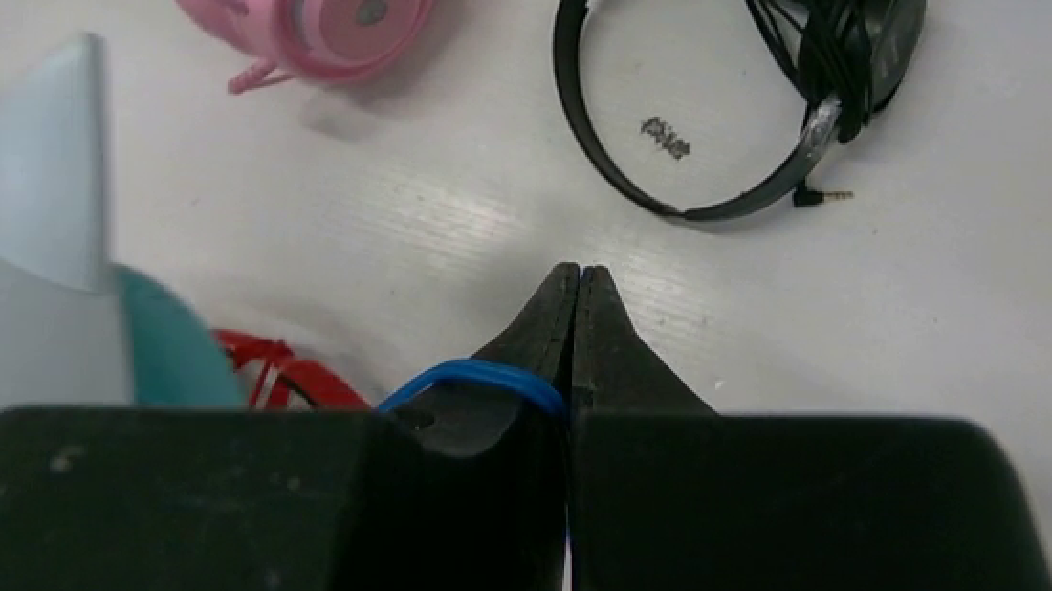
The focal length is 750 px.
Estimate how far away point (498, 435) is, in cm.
6.8
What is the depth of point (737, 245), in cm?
36.4
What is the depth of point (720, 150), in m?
0.38
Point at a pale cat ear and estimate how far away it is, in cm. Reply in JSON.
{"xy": [43, 134], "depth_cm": 14.3}
